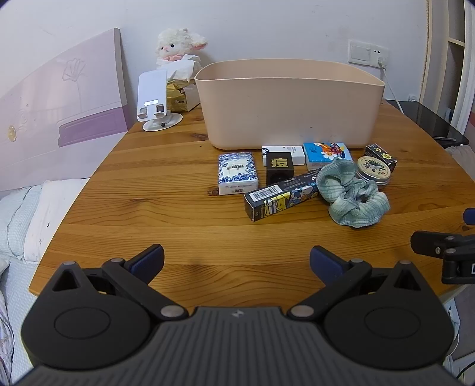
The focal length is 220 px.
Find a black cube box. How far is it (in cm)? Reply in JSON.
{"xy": [280, 168], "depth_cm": 25.2}
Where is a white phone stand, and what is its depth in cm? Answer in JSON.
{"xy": [154, 101], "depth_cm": 40.8}
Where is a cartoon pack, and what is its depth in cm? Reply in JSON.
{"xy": [327, 153], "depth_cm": 28.7}
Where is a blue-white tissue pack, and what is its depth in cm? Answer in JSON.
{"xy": [237, 173], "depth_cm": 26.6}
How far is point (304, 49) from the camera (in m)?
0.60
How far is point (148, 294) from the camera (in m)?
0.07
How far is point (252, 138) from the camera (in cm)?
31.7
